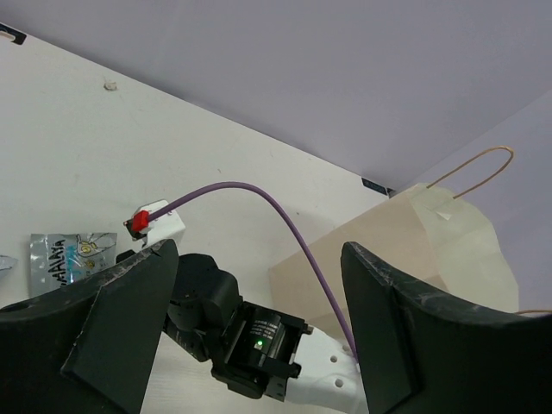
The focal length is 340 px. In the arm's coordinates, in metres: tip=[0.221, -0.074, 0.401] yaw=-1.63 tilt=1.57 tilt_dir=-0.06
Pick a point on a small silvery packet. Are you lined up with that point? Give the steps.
Small silvery packet: pixel (64, 259)
Where the gripper would land if it went straight down: (81, 392)
Error right in the image ≈ -0.076 m
Error up in the image ≈ 0.156 m
Image right, in the arm's axes = (cos(yaw), sin(yaw)) = (cos(-1.63), sin(-1.63)) = (-0.059, -0.998)
Image up, in the arm's axes = (-sin(yaw), cos(yaw)) = (0.998, -0.059)
Move = error right * image right + error up * image up = -0.076 * (-0.059, -0.998) + 0.156 * (0.998, -0.059) = (0.160, 0.067) m
Target = tip + move = (0.221, -0.074) + (0.160, 0.067) = (0.381, -0.007) m
Distance to move = sqrt(0.160^2 + 0.067^2) = 0.173 m
Lined up (within 0.02 m)? 0.173 >= 0.02, so no
